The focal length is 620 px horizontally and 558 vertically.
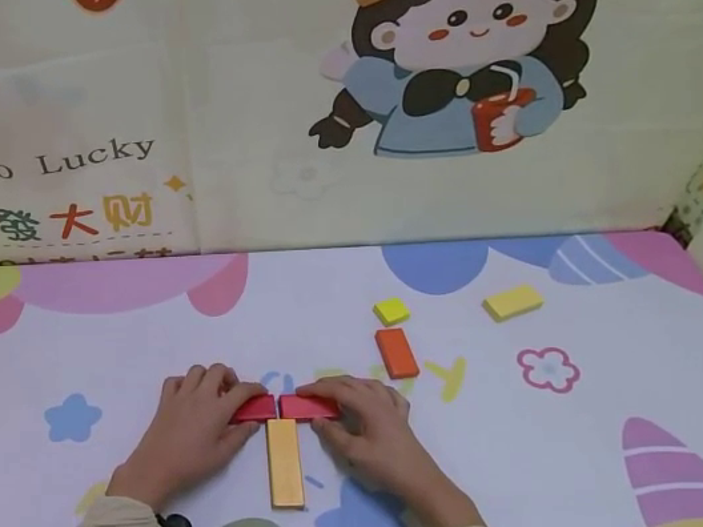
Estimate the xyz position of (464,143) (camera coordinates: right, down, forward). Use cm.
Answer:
(12.3, -15.2, 73.3)

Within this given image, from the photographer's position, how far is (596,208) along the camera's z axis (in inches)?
33.62

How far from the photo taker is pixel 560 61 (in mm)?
678

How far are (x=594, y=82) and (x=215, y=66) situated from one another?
0.396m

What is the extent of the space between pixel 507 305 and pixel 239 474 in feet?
1.227

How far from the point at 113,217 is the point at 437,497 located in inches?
18.64

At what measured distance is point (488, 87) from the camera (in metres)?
0.683

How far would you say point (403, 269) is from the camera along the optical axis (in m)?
0.814

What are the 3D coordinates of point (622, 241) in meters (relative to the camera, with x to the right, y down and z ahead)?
(0.330, -0.036, 0.891)

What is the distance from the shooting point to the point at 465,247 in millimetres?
859

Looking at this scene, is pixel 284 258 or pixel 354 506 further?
pixel 284 258

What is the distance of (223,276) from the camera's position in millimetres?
777

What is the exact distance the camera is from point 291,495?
2.009ft

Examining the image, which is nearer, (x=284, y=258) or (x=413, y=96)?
(x=413, y=96)

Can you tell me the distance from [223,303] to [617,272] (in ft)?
1.555

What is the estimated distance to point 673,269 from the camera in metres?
0.858

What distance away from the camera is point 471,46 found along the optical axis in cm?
63.5

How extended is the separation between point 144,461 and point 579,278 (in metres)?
0.562

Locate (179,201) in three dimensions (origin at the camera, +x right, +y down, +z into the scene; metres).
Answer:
(-0.206, -0.083, 0.727)

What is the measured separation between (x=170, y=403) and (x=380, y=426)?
204 mm
